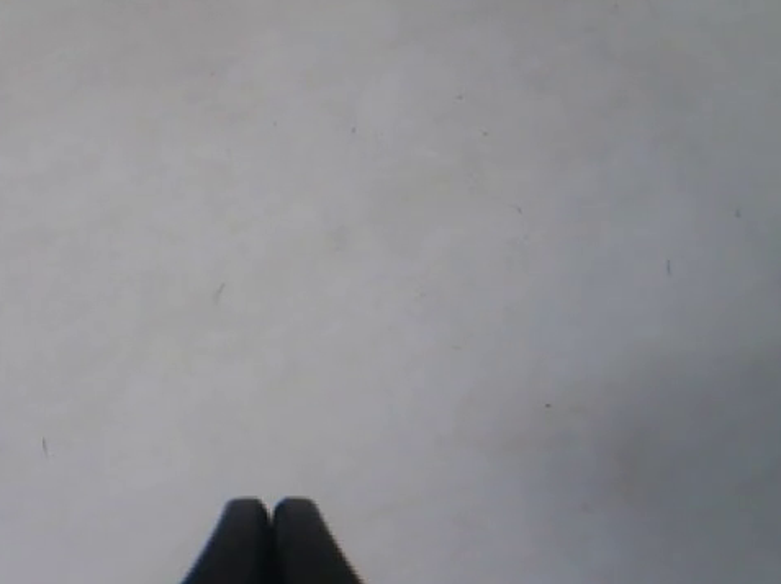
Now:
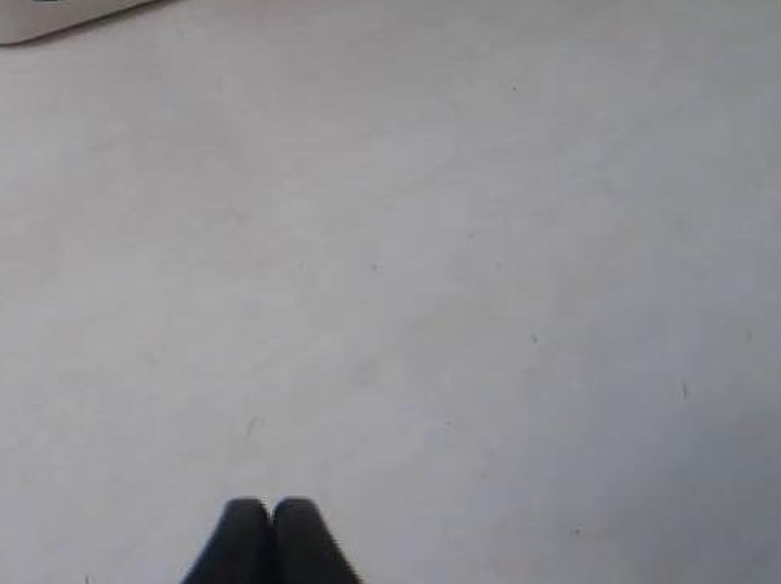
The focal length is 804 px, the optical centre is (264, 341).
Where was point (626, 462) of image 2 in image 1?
[599, 341]
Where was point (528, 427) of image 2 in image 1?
[503, 304]
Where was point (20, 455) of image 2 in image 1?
out of view
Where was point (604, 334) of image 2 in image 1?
[589, 210]
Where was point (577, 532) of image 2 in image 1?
[544, 409]
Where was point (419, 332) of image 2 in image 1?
[398, 202]
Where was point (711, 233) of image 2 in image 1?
[708, 108]
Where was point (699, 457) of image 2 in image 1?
[674, 338]
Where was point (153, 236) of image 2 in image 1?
[117, 85]
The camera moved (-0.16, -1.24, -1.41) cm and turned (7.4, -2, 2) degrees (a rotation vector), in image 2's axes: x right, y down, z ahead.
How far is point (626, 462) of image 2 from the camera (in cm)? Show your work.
In image 1: (599, 341)
Lens distortion: small
Corrected for the turn = (599, 341) rotated by (-7.4, 2, -2) degrees = (637, 434)
Disparity in y = 434 - 462 = -28 px
Pixels from centre = 434 - 341 = 93 px
Depth = (focal length * move down - pixels from centre * move ahead) / disparity = (804 * (-1.24) - 93 * (-1.41)) / (-28) = (-996.96 - (-131.13)) / (-28) = -865.83 / (-28) = 30.9 cm
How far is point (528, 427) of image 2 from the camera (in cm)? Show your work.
In image 1: (503, 304)
Lens distortion: small
Corrected for the turn = (503, 304) rotated by (-7.4, 2, -2) degrees = (535, 399)
Disparity in y = 399 - 427 = -28 px
Pixels from centre = 399 - 341 = 58 px
Depth = (focal length * move down - pixels from centre * move ahead) / disparity = (804 * (-1.24) - 58 * (-1.41)) / (-28) = (-996.96 - (-81.78)) / (-28) = -915.18 / (-28) = 32.7 cm
